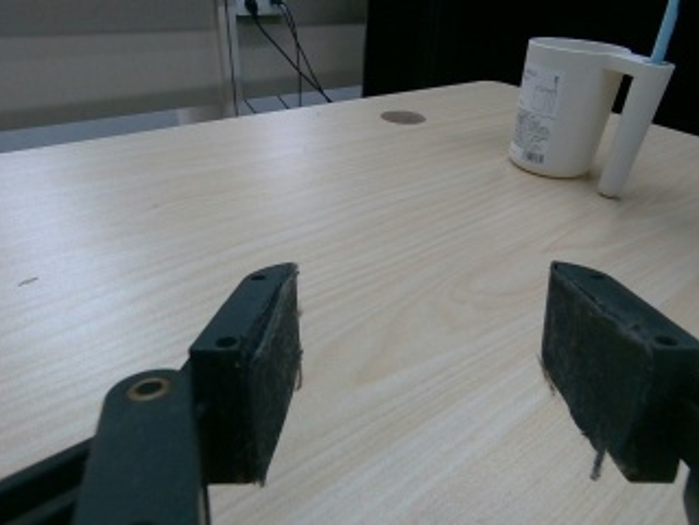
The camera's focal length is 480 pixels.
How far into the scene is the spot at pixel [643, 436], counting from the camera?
Around 2.7 inches.

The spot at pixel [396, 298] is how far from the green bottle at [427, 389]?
Not in view.

